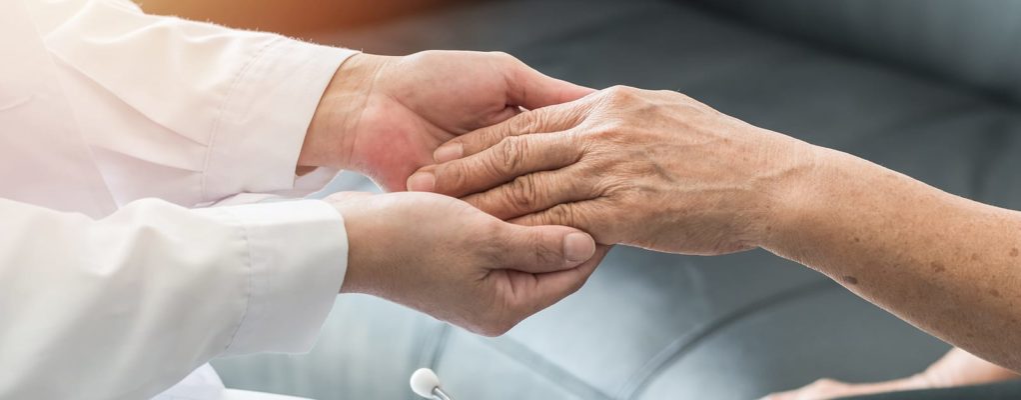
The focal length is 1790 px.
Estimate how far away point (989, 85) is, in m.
1.09
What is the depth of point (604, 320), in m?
0.91
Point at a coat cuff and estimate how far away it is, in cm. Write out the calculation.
Pixel: (271, 120)
Opposite edges: (218, 200), (310, 44)
Size in the image = sqrt((310 - 218)**2 + (200 - 44)**2) = 181 px
Real size ~ 8.5 cm
Depth = focal length * real size / size in the image = 1790 * 8.5 / 181 = 84.1 cm
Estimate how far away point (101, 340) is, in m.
0.68
